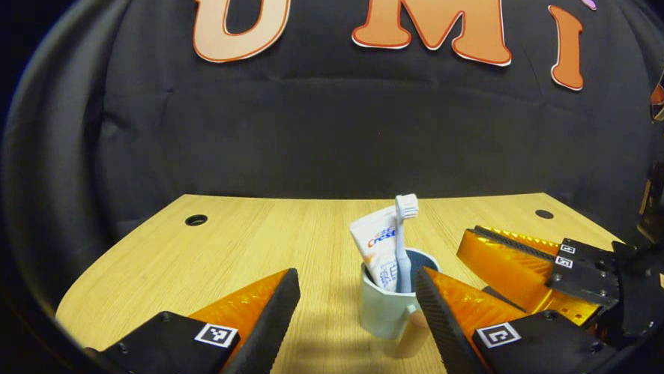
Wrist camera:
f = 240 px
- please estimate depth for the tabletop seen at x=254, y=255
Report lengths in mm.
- 396 mm
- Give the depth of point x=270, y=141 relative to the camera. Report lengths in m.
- 0.539 m
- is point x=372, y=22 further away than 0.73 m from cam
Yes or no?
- No
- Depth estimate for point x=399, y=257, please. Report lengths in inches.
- 7.4 in
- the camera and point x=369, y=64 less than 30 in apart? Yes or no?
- Yes
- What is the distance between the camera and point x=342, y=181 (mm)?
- 581 mm
